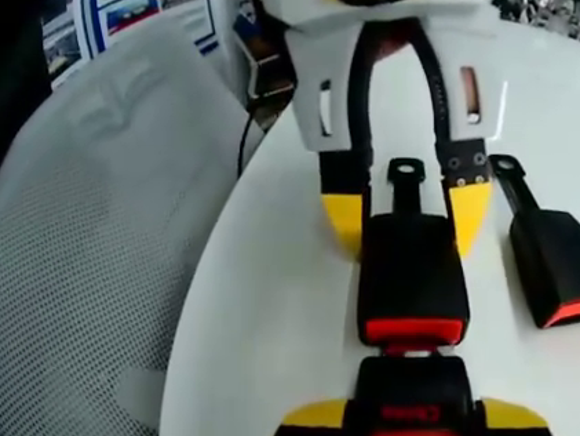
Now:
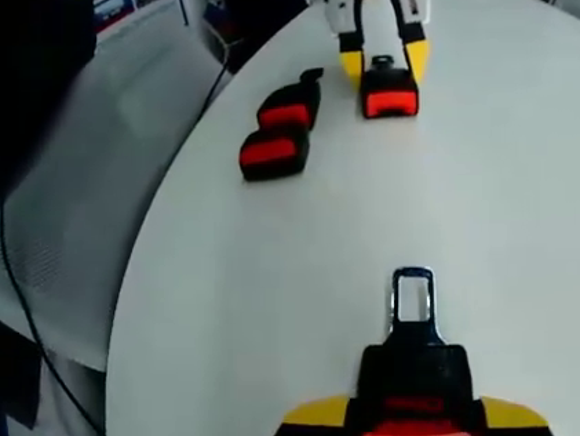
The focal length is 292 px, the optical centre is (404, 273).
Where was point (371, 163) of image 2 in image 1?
hidden
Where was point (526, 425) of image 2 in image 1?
on the gripper
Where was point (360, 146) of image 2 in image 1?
[530, 393]
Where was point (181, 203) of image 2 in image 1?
out of view
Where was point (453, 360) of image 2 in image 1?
moved
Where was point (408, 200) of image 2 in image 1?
out of view
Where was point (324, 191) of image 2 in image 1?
out of view
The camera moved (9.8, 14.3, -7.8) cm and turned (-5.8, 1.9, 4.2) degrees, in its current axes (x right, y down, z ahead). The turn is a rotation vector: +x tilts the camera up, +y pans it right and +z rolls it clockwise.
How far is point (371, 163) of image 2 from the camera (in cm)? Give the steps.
Same point in image 1: hidden, so can't triangulate
Estimated depth: about 20.5 cm
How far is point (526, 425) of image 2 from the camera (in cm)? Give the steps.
Same point in image 1: it moves with the camera, so can't triangulate
Estimated depth: about 8.2 cm
